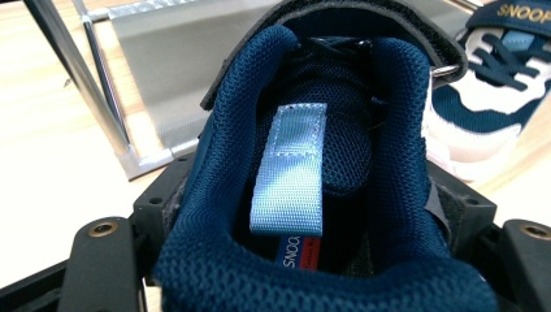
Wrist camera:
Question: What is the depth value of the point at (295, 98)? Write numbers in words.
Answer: Nine centimetres.

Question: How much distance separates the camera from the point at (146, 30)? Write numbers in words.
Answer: Thirty-three centimetres.

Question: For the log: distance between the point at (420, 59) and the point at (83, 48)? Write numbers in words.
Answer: Thirty-six centimetres.

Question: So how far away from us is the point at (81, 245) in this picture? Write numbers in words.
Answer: Six centimetres.

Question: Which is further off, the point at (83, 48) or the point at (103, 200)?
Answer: The point at (83, 48).

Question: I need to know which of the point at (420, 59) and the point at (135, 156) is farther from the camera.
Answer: The point at (135, 156).

